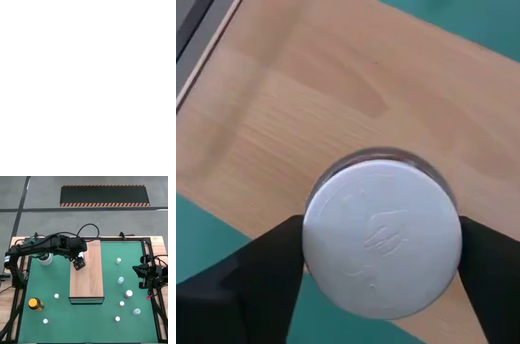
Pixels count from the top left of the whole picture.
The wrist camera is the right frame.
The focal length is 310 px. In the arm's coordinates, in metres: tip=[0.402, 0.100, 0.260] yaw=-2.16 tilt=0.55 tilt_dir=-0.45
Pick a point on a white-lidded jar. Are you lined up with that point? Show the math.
White-lidded jar: pixel (382, 250)
Where the gripper would land: (380, 228)
Error right in the image: about 0.001 m
Error up in the image: about -0.007 m
Image right, in the arm's axes = (cos(yaw), sin(yaw)) = (cos(-2.16), sin(-2.16)) = (-0.556, -0.831)
Image up, in the arm's axes = (-sin(yaw), cos(yaw)) = (0.831, -0.556)
Move = error right * image right + error up * image up = 0.001 * (-0.556, -0.831) + (-0.007) * (0.831, -0.556) = (-0.006, 0.003) m
Goal = tip + move = (0.402, 0.100) + (-0.006, 0.003) = (0.396, 0.103) m
Length of the move = sqrt((-0.006)^2 + 0.003^2) = 0.007 m
Lined up (within 0.02 m)? 0.007 < 0.02, so yes
